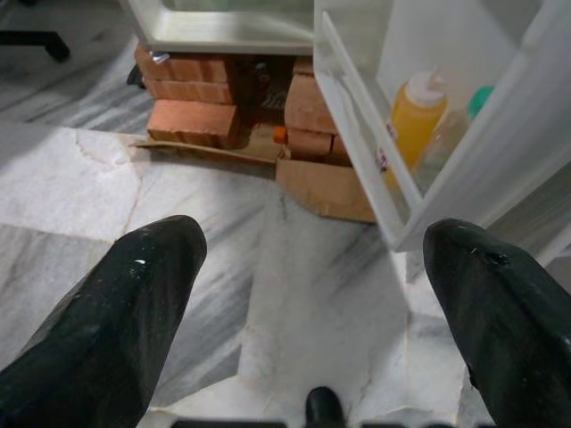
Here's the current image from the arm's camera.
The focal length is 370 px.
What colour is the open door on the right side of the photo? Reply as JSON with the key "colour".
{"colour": "white"}
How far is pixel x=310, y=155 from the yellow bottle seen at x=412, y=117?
approx 41.1 centimeters
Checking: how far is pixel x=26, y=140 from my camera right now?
Pixel x=26, y=140 sits about 97.1 centimeters away.
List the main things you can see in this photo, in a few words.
Bricks, cardboard, bottles, white cabinet, marble floor, black gripper fingers
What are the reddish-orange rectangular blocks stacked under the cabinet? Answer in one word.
Bricks
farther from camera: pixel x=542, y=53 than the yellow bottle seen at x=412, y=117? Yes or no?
No
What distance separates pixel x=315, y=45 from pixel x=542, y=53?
Close to 41.9 centimeters.
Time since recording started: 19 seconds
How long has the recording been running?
The recording has been running for 19 seconds.
